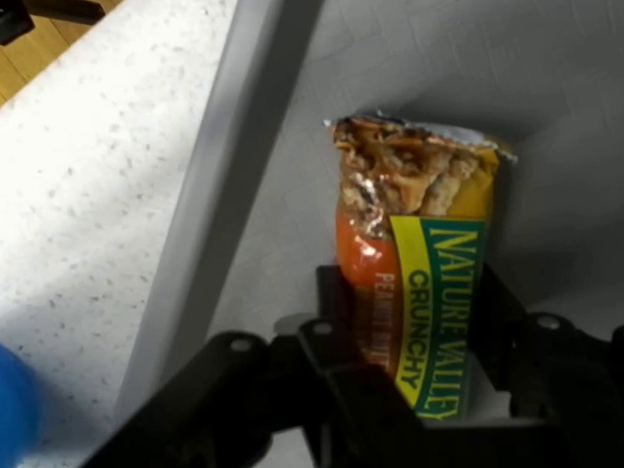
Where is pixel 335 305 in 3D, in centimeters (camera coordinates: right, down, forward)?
(0.6, 1.9, 14.3)

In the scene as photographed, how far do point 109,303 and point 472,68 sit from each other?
0.14 metres

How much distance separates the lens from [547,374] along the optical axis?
9.9cm

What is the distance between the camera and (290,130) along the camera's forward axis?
16.9 cm

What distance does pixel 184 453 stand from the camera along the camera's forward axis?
0.09 meters

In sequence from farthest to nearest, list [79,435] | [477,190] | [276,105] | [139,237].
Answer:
[79,435] > [139,237] > [276,105] > [477,190]

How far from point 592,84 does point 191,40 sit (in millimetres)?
118

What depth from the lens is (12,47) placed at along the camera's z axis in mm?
1072

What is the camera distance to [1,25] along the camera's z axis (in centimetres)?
29.3

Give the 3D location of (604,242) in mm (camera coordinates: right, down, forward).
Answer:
(90, 3, 171)

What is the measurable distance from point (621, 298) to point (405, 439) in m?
0.13

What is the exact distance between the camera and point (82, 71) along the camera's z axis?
173mm

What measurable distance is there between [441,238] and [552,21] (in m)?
0.07

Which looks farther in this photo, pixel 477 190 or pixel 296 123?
pixel 296 123

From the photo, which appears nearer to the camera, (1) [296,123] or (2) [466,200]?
(2) [466,200]

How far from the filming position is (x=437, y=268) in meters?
0.15

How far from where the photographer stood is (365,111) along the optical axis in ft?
0.54

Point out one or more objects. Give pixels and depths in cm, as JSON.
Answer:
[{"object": "shiny oblong orange-and-brown packet", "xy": [416, 269], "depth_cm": 14.6}]
